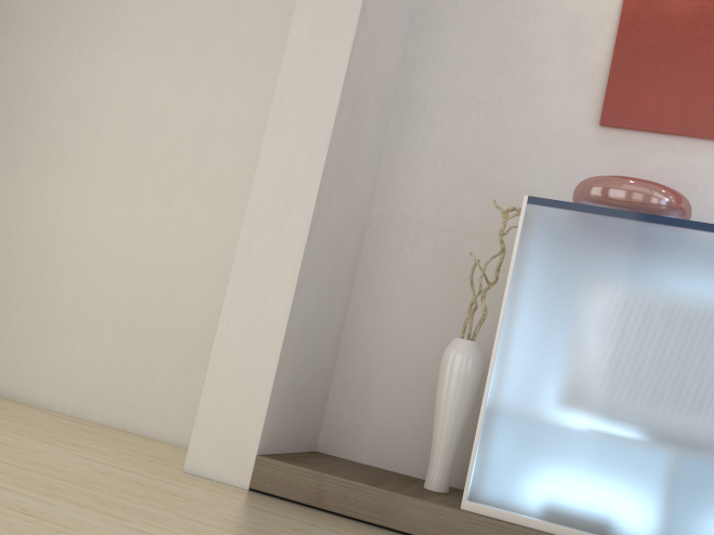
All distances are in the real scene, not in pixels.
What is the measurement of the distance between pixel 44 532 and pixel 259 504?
1338 mm

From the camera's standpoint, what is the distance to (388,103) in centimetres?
519

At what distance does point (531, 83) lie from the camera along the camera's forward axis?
5.02m

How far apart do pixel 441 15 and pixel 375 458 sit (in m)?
2.43

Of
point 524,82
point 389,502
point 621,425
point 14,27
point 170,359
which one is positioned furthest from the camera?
point 14,27

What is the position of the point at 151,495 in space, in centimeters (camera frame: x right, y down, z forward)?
(-81, 90, 386)

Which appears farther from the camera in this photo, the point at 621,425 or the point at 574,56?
the point at 574,56

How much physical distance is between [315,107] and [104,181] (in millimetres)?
1836

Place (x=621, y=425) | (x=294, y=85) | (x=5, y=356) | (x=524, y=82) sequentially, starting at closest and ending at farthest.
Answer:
(x=621, y=425) → (x=294, y=85) → (x=524, y=82) → (x=5, y=356)

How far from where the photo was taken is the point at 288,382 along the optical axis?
464 cm

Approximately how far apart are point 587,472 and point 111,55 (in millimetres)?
3881

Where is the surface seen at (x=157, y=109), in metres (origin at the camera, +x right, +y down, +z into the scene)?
(-1.21, -0.96, 5.83)

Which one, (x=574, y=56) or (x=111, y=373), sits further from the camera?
(x=111, y=373)

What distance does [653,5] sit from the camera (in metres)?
4.82

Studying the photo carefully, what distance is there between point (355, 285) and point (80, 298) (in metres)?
1.75

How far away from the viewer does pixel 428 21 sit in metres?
5.28

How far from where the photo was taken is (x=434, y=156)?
5.14 m

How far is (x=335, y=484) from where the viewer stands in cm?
431

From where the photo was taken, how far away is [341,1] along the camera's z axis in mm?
4683

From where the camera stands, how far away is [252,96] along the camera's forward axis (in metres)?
5.61

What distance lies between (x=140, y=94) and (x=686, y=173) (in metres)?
3.25

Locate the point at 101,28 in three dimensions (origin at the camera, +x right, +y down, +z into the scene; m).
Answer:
(-1.61, -1.51, 6.07)

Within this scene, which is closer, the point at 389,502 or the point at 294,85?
the point at 389,502
